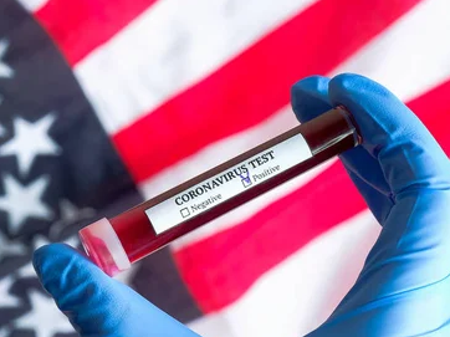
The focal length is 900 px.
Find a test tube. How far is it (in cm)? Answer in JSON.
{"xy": [216, 193], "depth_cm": 23.1}
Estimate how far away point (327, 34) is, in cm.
30.3
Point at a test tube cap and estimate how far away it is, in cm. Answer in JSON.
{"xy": [105, 248], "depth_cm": 23.0}
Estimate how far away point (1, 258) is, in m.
0.29
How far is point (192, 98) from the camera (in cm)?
30.1
